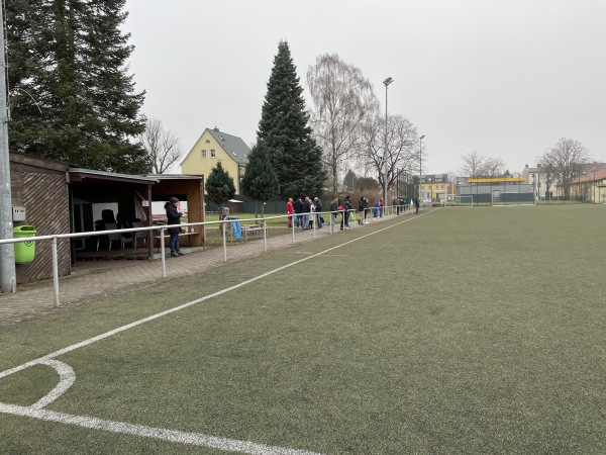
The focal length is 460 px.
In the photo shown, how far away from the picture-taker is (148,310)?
20.8ft

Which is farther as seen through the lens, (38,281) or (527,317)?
(38,281)

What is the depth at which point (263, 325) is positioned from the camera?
5391 millimetres

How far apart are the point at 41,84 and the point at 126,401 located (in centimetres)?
2227

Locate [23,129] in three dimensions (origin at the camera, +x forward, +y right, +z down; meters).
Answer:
(20.19, -12.29, -4.29)

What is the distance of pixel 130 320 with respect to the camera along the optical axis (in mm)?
5840

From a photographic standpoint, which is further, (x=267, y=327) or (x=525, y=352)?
(x=267, y=327)

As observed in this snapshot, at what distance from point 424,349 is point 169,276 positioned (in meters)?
6.55

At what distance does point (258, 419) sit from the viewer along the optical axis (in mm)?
2988

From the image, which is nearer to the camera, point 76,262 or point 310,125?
point 76,262

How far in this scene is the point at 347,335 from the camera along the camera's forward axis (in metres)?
4.90

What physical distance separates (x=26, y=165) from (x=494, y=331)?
933cm

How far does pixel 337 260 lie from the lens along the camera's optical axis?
37.6 ft

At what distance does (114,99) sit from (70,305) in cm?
1970

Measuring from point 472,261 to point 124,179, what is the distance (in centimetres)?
895

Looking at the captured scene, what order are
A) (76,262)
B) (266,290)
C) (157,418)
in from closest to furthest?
1. (157,418)
2. (266,290)
3. (76,262)

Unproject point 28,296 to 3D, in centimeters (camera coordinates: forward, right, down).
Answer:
(776, -464, 117)

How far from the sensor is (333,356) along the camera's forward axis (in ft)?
13.8

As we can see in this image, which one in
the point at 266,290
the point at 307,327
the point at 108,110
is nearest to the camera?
the point at 307,327

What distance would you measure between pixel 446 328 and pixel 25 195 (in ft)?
28.6

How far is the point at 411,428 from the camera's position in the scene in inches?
112

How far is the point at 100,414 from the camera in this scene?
3.12m

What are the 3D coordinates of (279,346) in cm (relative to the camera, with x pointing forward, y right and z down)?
(456, -24, 118)
